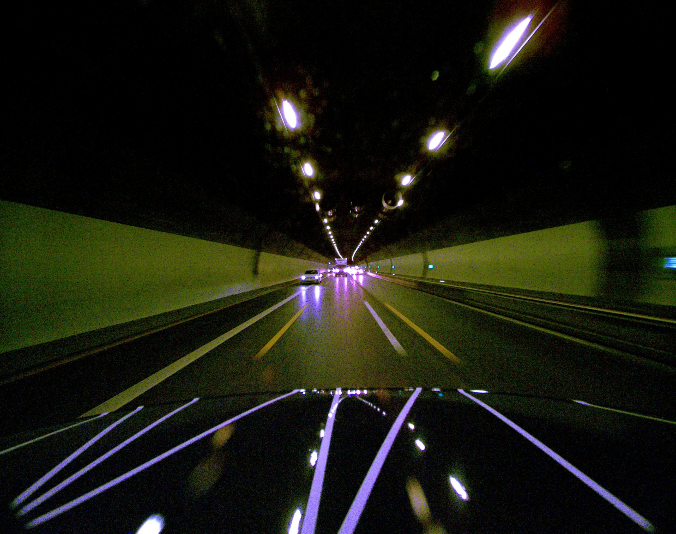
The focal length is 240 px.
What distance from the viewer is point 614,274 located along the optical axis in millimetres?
8721

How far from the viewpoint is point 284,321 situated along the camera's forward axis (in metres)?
7.59

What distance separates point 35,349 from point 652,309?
15.0 metres

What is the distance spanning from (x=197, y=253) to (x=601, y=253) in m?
16.9

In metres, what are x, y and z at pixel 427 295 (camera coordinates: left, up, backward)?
(-4.11, -1.22, -11.06)

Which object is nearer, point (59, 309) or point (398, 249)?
point (59, 309)

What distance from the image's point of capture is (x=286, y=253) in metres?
27.1

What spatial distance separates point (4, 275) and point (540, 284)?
59.5ft

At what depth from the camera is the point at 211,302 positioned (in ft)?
38.7

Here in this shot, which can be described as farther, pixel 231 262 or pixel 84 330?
pixel 231 262

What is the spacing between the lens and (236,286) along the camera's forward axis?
14951mm

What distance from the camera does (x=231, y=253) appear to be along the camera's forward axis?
14.2 metres

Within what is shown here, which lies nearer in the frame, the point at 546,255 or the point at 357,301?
the point at 357,301

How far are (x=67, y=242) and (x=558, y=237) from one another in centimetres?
1749

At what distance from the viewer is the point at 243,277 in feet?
53.5

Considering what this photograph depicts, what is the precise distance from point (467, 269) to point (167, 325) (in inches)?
767

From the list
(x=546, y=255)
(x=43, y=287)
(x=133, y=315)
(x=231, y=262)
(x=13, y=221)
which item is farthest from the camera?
(x=231, y=262)

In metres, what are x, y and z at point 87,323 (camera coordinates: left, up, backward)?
(6.53, -1.39, -6.15)

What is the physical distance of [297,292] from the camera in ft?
54.2

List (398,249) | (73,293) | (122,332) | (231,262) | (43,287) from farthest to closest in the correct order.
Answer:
(398,249), (231,262), (122,332), (73,293), (43,287)

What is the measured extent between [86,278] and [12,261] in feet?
4.92

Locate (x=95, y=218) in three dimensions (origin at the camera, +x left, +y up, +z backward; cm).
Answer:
(645, 135, -628)

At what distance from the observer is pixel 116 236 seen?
22.9 feet
